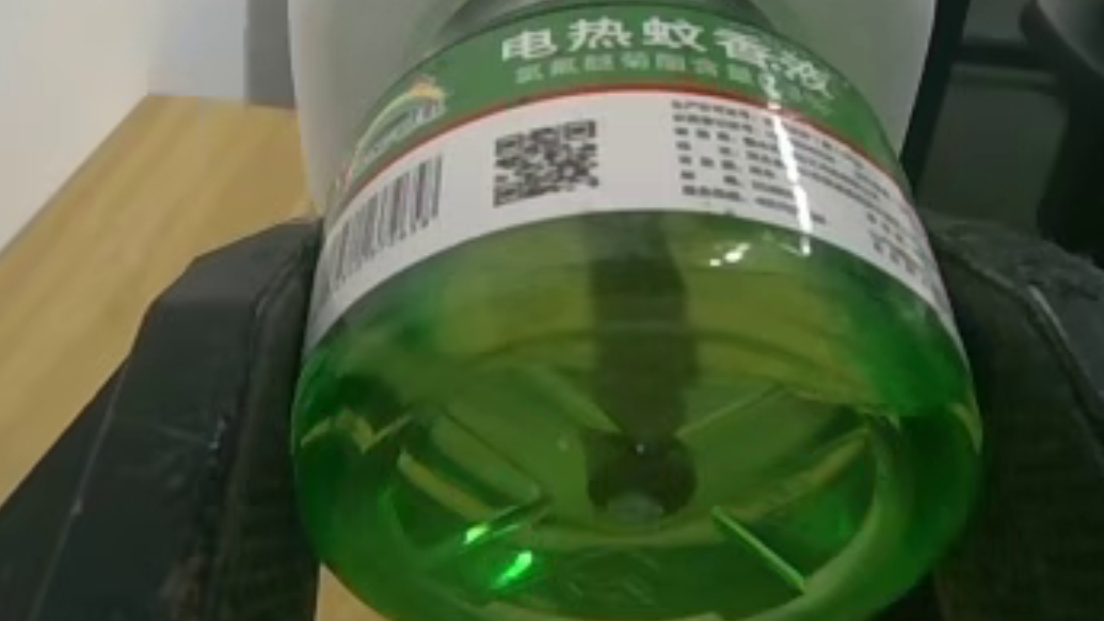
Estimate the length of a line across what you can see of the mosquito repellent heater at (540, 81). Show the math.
Real size ~ 5.2 cm
Edges: (299, 83), (917, 79)
Apparent size = sqrt((917 - 299)**2 + (83 - 79)**2) = 618 px
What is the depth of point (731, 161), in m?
0.072
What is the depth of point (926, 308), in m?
0.072
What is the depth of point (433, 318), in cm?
7.0
